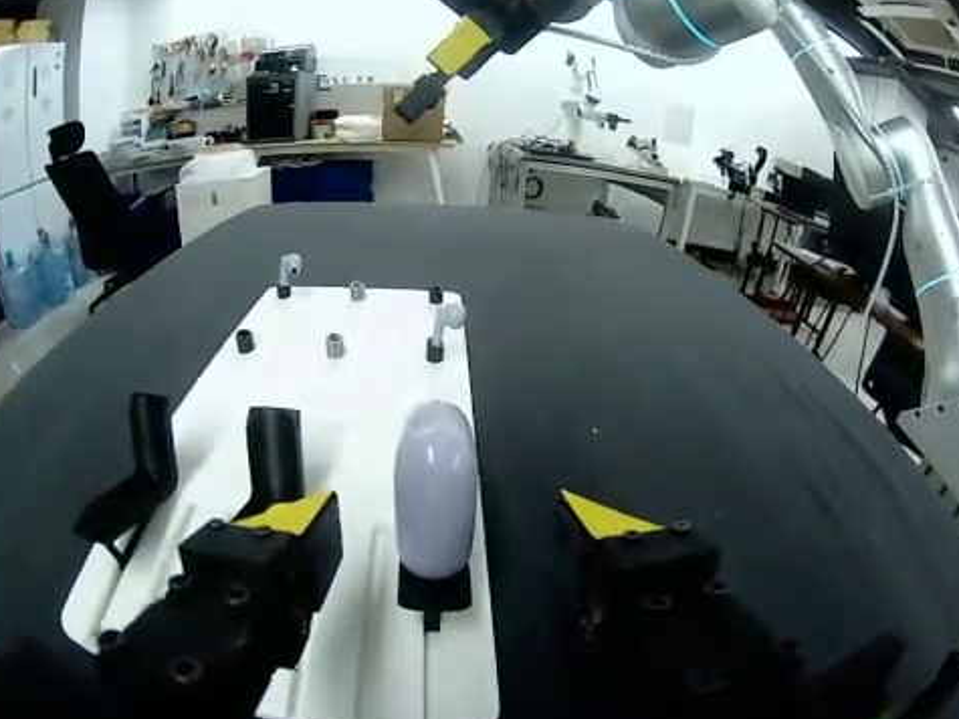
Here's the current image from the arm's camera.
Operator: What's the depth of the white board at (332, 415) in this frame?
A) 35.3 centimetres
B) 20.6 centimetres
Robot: B) 20.6 centimetres
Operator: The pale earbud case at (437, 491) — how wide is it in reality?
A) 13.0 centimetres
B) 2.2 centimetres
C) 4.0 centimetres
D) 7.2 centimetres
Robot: B) 2.2 centimetres
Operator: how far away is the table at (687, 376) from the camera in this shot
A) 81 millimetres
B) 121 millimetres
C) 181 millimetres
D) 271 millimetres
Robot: D) 271 millimetres
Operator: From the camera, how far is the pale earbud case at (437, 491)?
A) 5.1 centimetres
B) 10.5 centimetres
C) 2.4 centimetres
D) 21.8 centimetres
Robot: B) 10.5 centimetres
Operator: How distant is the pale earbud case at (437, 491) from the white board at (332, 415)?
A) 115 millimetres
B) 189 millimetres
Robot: A) 115 millimetres
